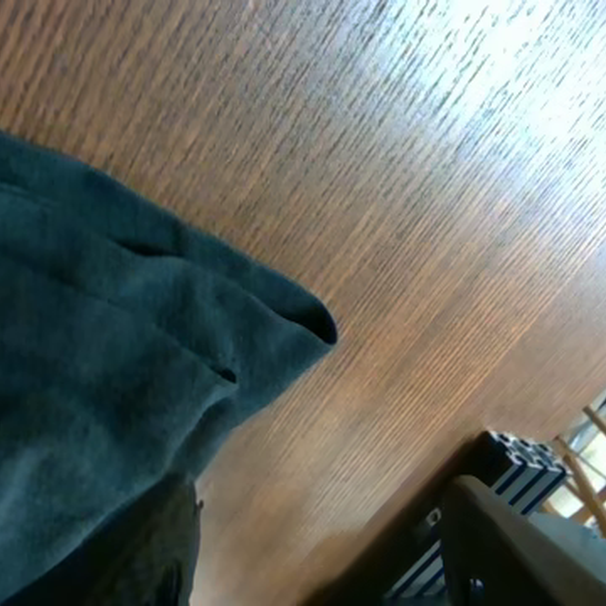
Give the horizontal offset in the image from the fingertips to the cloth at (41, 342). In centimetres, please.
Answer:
6.8 to the left
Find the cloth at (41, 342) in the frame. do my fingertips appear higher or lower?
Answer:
lower
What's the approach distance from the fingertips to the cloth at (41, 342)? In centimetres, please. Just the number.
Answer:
4.5
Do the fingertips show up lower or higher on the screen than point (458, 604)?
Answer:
higher
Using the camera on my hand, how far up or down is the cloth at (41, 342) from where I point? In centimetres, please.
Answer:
0.7 up
